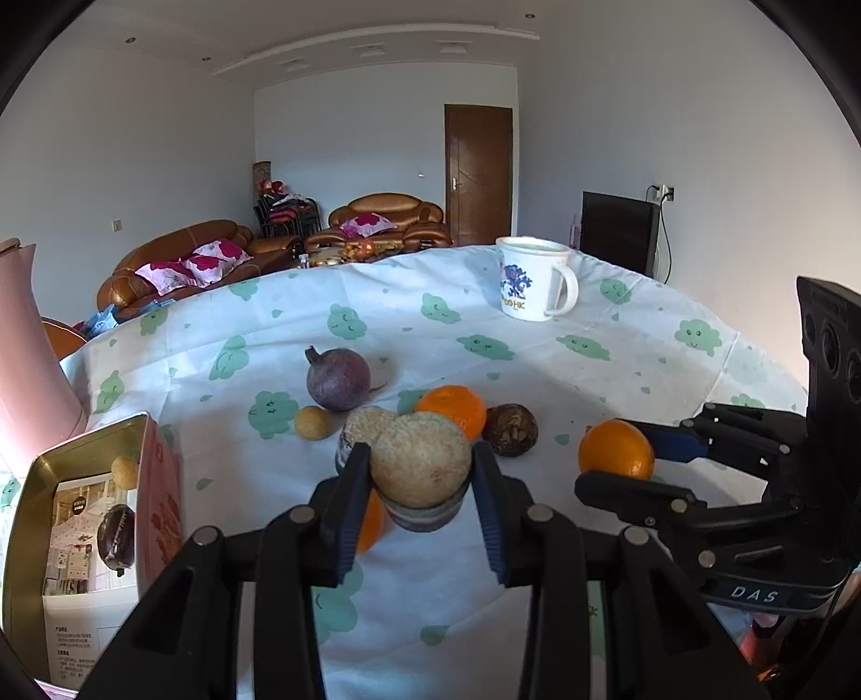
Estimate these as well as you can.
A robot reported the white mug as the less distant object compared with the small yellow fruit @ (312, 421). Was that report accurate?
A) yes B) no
B
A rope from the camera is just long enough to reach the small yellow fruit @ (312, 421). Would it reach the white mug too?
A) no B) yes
A
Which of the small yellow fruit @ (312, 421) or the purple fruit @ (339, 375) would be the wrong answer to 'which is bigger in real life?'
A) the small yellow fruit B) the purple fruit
A
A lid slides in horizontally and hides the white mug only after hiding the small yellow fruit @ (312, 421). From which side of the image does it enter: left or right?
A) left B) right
A
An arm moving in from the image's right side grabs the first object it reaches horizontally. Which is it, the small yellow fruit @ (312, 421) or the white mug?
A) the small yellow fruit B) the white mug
B
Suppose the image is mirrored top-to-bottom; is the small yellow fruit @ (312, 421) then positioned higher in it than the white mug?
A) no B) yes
B
